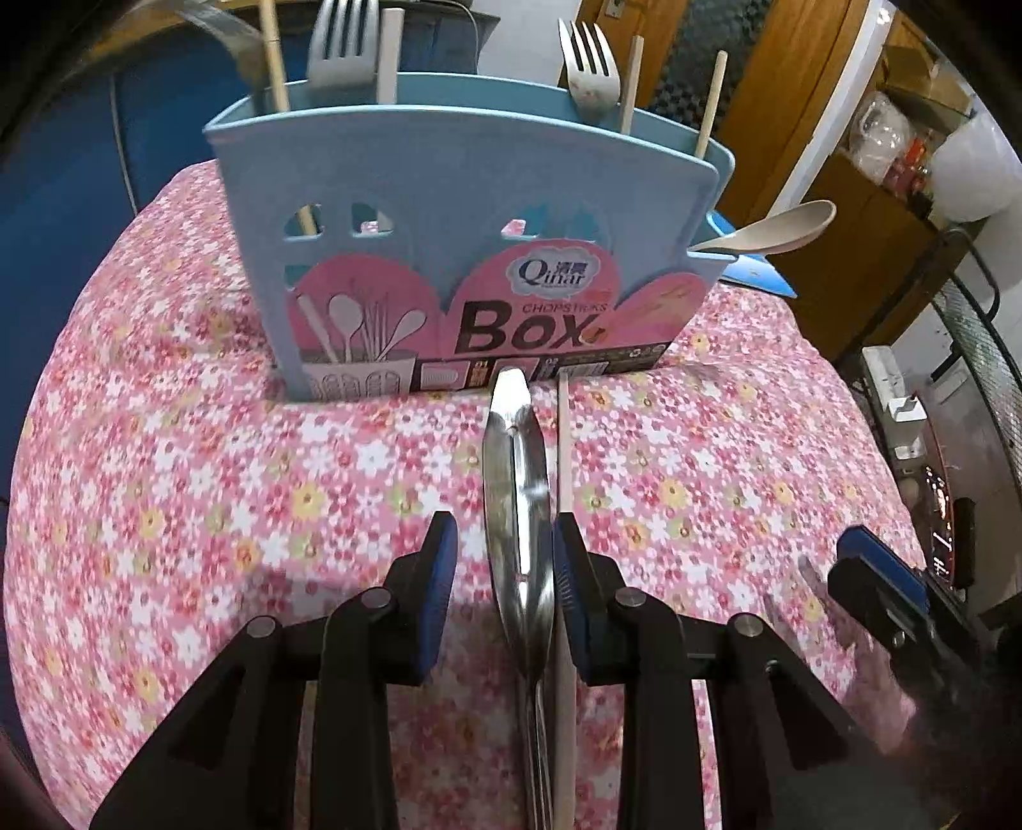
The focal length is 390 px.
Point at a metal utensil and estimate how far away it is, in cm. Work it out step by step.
Position in the image: (516, 488)
Edges: (495, 600), (554, 597)
Apparent size = sqrt((554 - 495)**2 + (600 - 597)**2) = 59 px
True size ~ 1.8 cm
Distance = focal length * true size / apparent size = 390 * 1.8 / 59 = 11.9 cm
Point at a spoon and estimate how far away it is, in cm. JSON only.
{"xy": [793, 228], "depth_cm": 11.4}
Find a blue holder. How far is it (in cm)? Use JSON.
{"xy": [470, 154], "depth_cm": 7.6}
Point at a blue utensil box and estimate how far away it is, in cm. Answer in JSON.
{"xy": [487, 232], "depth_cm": 9.8}
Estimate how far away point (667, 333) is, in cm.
16.9
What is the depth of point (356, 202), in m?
0.082
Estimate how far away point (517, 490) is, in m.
0.129
